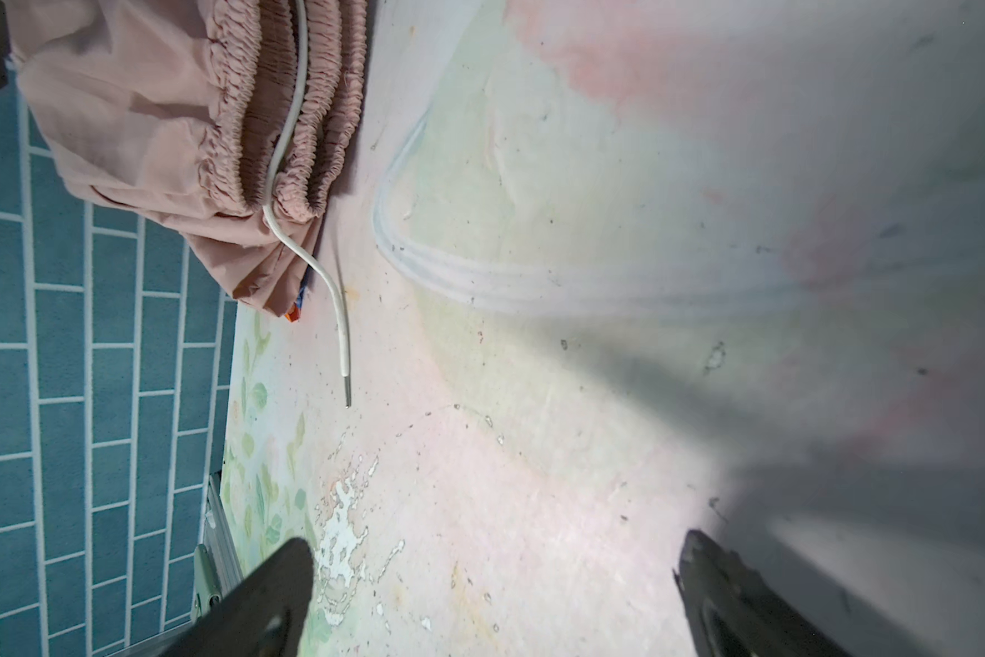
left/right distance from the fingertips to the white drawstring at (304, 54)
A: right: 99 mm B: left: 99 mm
B
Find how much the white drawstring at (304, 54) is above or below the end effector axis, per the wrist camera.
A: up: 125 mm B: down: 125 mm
A
